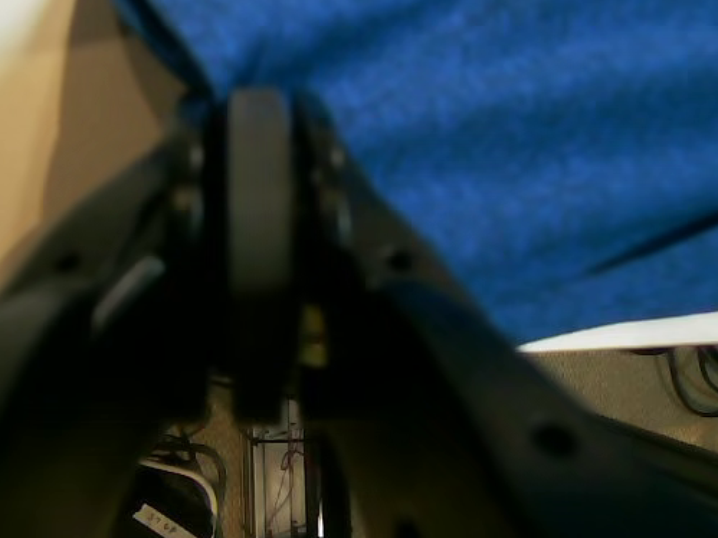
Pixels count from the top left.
What is the depth value of pixel (241, 150)? Roughly is fine. Say it as you would aloud.
One hundred four millimetres

Which is the far one, pixel (98, 255) or pixel (13, 42)?
Pixel (13, 42)

How much distance separates the camera from pixel (712, 272)? Roughly is fine. Say it as you would aloud.
Two hundred eleven millimetres

Compared with pixel (59, 40), is pixel (616, 163) farther from the camera? Yes or no?
Yes

Pixel (33, 180) is how far from the camera? Roughly is fine. Say it as you would aloud.
One hundred thirty-nine millimetres

